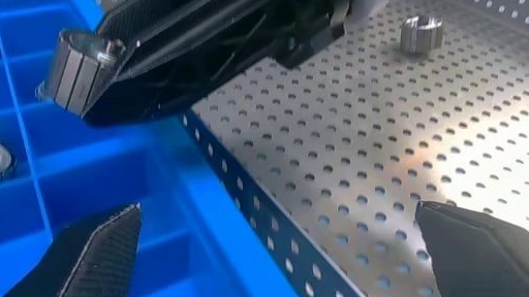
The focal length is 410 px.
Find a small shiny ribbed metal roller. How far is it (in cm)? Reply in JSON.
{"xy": [86, 57], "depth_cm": 12.3}
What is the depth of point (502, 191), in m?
0.261
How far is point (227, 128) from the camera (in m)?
0.290
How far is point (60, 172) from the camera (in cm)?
18.2
